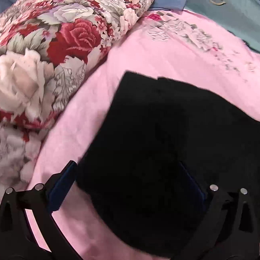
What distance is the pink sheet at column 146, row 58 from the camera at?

around 182 millimetres

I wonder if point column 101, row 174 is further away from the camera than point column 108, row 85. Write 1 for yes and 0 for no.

0

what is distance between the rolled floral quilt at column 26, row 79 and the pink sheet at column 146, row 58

around 179 millimetres

